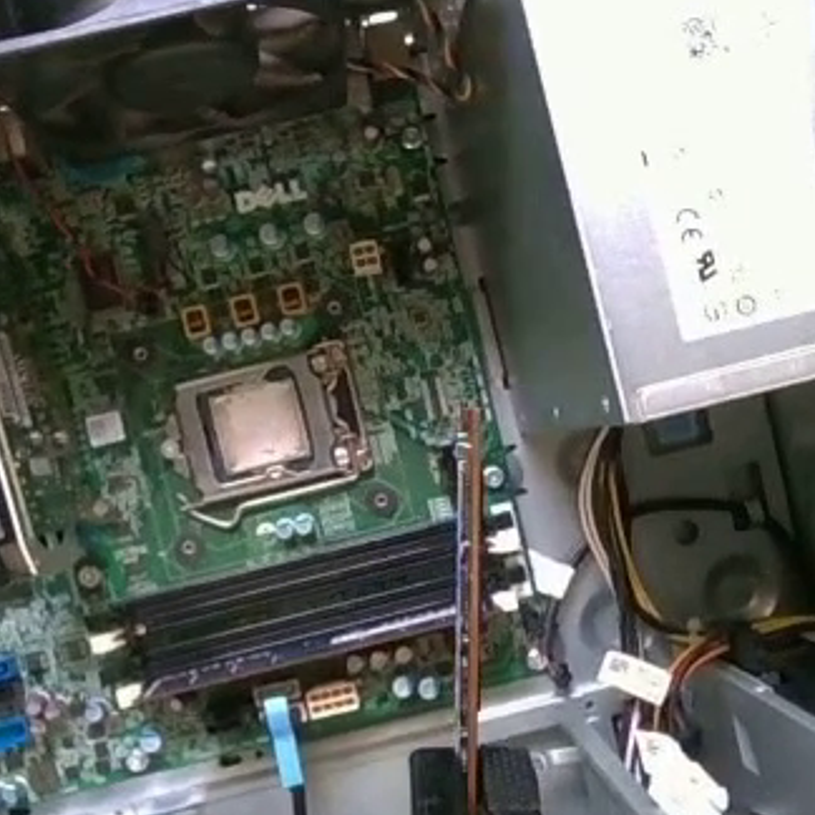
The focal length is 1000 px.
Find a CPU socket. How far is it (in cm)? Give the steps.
Location: (272, 426)
Endpoints: (181, 448), (357, 406)
Size in the image = sqrt((357 - 181)**2 + (448 - 406)**2) = 181 px
Actual size ~ 6.8 cm
Distance = focal length * actual size / size in the image = 1000 * 6.8 / 181 = 37.6 cm
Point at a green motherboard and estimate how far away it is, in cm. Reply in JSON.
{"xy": [199, 318], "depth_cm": 37.0}
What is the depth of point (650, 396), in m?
0.238
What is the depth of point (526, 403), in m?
0.359
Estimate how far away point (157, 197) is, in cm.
37.3
